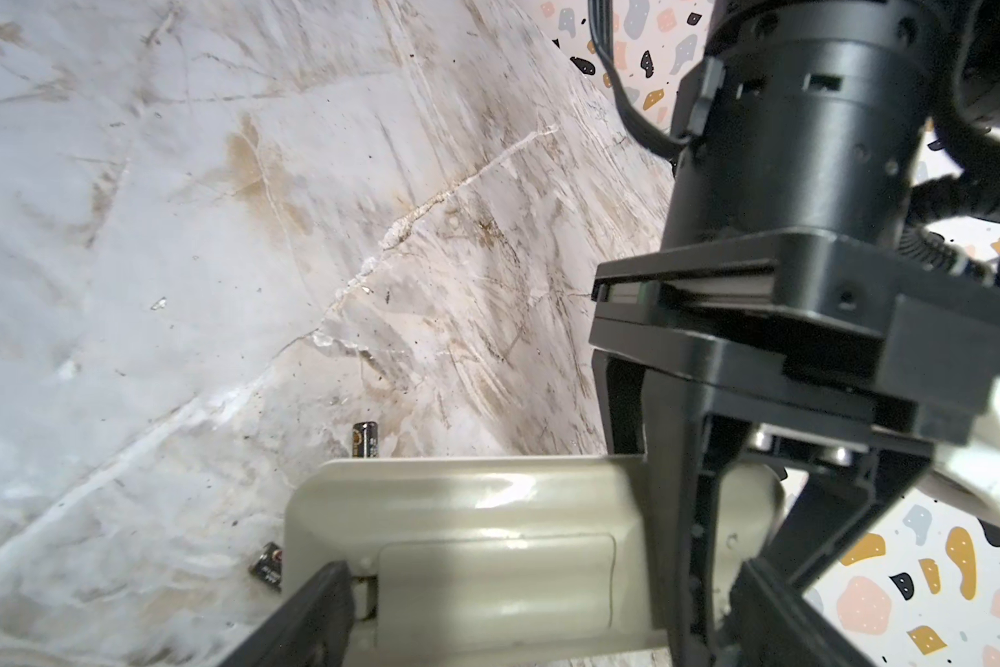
1. So is the remote control at 472,509 left of the fingers, or right of them?
left
2. So is the battery cover at 493,585 left of the fingers, or right of them?
left
3. Could you estimate how far the remote control at 472,509 is from the camera? Roughly is fine.
10 centimetres
